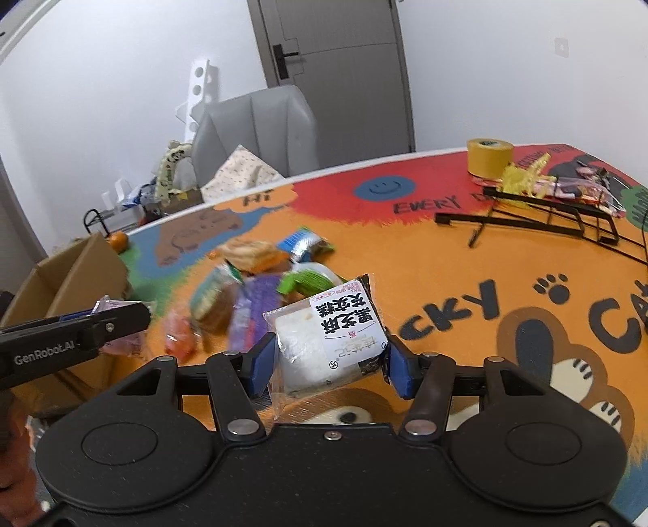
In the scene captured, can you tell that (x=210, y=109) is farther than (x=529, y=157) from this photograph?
Yes

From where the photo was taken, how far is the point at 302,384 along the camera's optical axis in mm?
123

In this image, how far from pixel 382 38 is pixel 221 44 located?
0.99 m

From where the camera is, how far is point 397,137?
188.9cm

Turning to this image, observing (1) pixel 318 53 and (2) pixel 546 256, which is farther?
(1) pixel 318 53

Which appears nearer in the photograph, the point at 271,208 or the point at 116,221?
the point at 271,208

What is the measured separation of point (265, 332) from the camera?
0.751 feet

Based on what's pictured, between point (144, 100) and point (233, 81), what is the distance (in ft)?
2.04

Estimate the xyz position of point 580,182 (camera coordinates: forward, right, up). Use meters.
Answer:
(0.326, 0.371, 0.127)

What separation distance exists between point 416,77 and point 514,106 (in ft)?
3.15

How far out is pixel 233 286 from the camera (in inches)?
10.22

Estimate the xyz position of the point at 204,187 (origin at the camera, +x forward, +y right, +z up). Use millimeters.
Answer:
(968, -447, 283)

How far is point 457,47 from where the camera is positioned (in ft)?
3.08

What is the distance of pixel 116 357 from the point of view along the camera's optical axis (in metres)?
0.27

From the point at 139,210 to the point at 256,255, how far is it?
7.063ft

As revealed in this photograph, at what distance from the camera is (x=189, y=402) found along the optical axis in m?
0.21

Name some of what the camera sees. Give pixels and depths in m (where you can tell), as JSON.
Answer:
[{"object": "black wire rack", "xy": [547, 219]}, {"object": "yellow tape roll", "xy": [488, 158], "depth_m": 0.401}, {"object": "purple bar", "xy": [253, 314], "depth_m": 0.243}]

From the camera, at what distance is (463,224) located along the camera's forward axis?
1.107 feet
